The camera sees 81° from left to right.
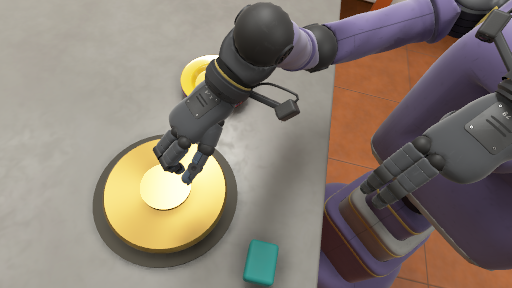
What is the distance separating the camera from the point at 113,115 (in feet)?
2.48

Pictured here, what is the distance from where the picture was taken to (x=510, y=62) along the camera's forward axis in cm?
27.9

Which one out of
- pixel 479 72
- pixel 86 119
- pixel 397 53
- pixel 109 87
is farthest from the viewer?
pixel 397 53

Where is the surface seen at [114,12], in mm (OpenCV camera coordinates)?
(-442, -411, 939)

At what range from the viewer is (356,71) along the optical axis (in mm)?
2264

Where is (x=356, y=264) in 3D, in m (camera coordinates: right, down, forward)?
(0.385, 0.462, 1.153)

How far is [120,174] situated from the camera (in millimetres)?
645

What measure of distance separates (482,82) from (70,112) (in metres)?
0.86

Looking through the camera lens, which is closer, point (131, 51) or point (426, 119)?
point (426, 119)

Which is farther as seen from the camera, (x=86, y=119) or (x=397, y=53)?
(x=397, y=53)

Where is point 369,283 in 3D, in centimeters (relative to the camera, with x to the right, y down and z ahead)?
(49.8, 61.3, 132.1)

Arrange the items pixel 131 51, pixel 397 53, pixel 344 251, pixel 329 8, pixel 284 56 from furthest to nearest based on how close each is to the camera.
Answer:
pixel 397 53, pixel 344 251, pixel 329 8, pixel 131 51, pixel 284 56

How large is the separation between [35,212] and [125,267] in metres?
0.22

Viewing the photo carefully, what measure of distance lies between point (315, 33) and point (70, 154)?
60.0cm

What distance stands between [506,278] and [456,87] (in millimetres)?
1703

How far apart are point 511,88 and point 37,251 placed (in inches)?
30.10

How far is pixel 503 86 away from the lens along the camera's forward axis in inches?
10.29

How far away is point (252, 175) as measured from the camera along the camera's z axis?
2.394 feet

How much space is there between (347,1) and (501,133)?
281.9cm

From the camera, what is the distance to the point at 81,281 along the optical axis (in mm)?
570

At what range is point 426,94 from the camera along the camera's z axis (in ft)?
1.92

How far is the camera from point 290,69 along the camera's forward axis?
1.740 feet

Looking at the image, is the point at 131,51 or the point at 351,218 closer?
the point at 131,51
